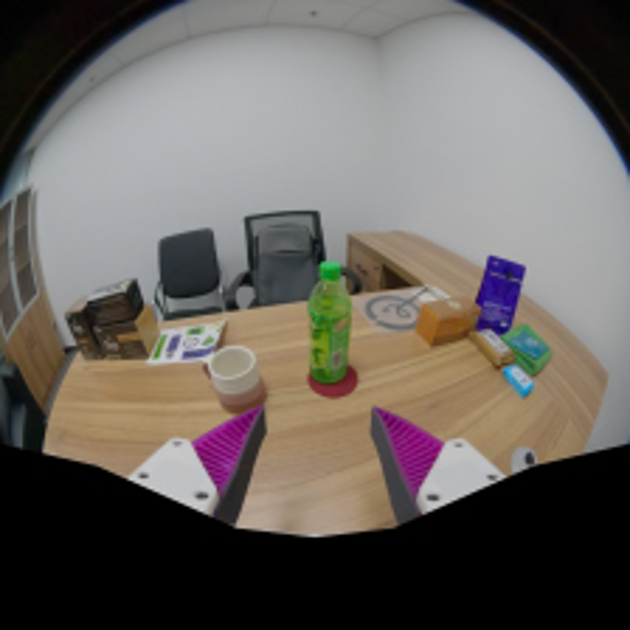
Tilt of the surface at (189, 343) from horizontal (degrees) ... 1 deg
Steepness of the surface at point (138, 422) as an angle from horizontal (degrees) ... 0 deg
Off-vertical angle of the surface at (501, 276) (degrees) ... 1 deg
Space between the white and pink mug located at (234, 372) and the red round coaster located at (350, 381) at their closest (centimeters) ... 8.1 cm
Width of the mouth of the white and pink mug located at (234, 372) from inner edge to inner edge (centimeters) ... 6.4 cm
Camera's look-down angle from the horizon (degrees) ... 31 deg
